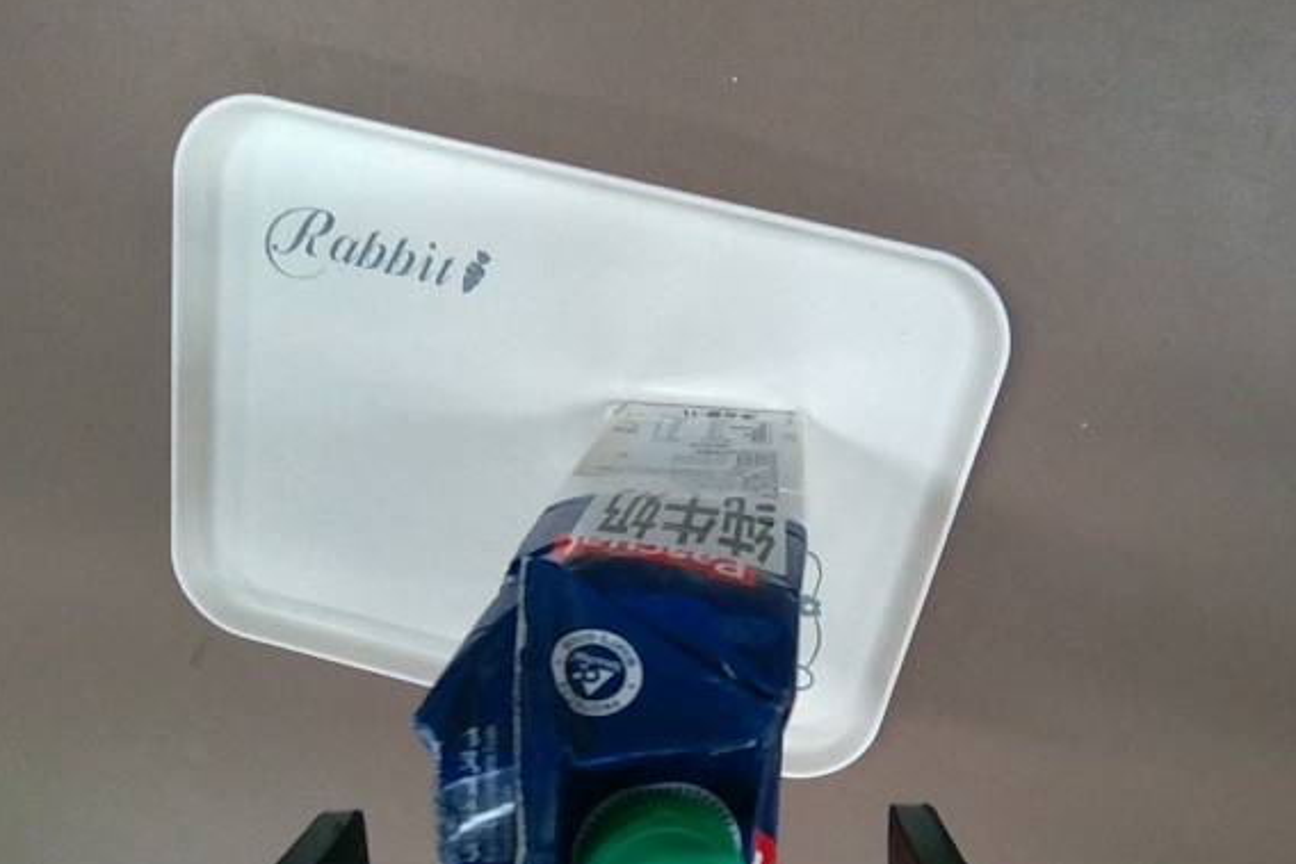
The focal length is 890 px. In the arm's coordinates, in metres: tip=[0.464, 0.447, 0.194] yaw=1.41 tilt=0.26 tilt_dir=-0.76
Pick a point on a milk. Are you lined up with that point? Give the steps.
Milk: at (640, 728)
Where the gripper would land: (629, 821)
Error right in the image: about 0.003 m
Error up in the image: about 0.020 m
Image right, in the arm's axes = (cos(yaw), sin(yaw)) = (cos(1.41), sin(1.41)) = (0.160, 0.987)
Image up, in the arm's axes = (-sin(yaw), cos(yaw)) = (-0.987, 0.160)
Move = error right * image right + error up * image up = 0.003 * (0.160, 0.987) + 0.020 * (-0.987, 0.160) = (-0.019, 0.006) m
Target = tip + move = (0.464, 0.447) + (-0.019, 0.006) = (0.445, 0.453) m
Distance to move = sqrt((-0.019)^2 + 0.006^2) = 0.01992 m
Lined up (within 0.02 m)? 0.01992 < 0.02, so yes
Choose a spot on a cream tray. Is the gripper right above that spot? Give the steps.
Cream tray: at (363, 452)
Where the gripper would land: (629, 821)
Error right in the image: about -0.149 m
Error up in the image: about 0.012 m
Image right, in the arm's axes = (cos(yaw), sin(yaw)) = (cos(1.41), sin(1.41)) = (0.160, 0.987)
Image up, in the arm's axes = (-sin(yaw), cos(yaw)) = (-0.987, 0.160)
Move = error right * image right + error up * image up = -0.149 * (0.160, 0.987) + 0.012 * (-0.987, 0.160) = (-0.036, -0.145) m
Target = tip + move = (0.464, 0.447) + (-0.036, -0.145) = (0.428, 0.302) m
Distance to move = sqrt((-0.036)^2 + (-0.145)^2) = 0.149 m
Lined up (within 0.02 m)? 0.149 >= 0.02, so no
